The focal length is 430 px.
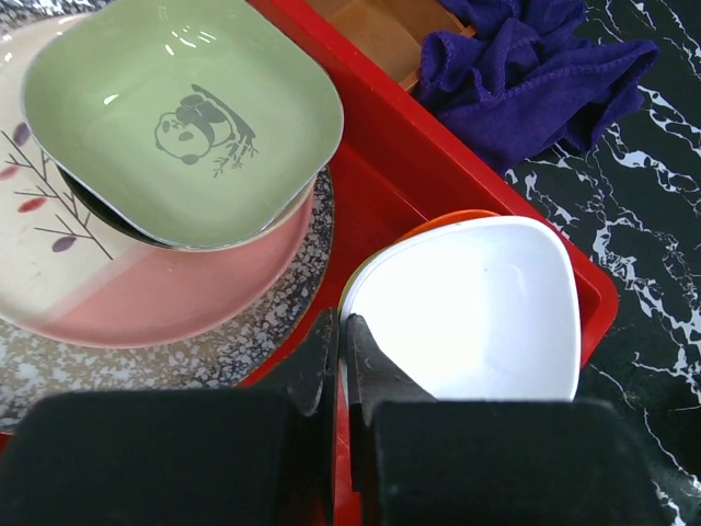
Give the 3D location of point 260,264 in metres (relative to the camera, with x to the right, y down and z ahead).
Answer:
(-0.055, -0.001, 0.258)

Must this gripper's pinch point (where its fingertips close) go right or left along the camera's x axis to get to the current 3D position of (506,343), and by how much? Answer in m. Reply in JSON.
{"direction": "right", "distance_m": 0.067}

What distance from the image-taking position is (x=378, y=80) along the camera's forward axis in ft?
0.800

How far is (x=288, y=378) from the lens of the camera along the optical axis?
0.280ft

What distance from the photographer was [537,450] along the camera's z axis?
0.103 ft

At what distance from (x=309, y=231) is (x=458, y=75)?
0.142m

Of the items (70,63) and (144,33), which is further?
(144,33)

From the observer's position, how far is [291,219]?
0.879ft

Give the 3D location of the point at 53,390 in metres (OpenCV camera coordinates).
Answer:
(-0.153, 0.063, 0.216)

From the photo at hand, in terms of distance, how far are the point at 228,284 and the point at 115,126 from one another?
111 mm

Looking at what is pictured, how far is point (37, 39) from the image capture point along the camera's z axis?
243 millimetres

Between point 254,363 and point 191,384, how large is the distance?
1.41 inches

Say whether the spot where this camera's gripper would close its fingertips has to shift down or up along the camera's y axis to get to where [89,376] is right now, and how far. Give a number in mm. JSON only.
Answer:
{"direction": "down", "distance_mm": 39}

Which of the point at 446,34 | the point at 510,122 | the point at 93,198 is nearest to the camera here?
the point at 93,198

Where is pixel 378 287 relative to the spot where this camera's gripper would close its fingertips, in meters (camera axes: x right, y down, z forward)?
(0.011, -0.012, 0.004)

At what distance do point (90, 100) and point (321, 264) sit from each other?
160mm

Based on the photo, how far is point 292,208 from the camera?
256 millimetres

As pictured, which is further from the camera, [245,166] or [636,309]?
[636,309]

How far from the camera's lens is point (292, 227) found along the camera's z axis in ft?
0.880

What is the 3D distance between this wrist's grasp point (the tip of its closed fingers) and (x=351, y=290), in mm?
13

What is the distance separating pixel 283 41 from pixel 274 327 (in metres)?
0.170

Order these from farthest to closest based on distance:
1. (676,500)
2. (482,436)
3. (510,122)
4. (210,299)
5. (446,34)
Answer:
(676,500) > (510,122) > (446,34) > (210,299) > (482,436)

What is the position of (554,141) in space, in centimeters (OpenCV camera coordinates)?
(15.3, -9.5, 32.1)

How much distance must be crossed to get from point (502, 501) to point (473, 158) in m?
0.243

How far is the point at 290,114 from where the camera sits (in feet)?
0.881

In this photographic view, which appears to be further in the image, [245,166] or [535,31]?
[535,31]

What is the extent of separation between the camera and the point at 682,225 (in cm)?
36.6
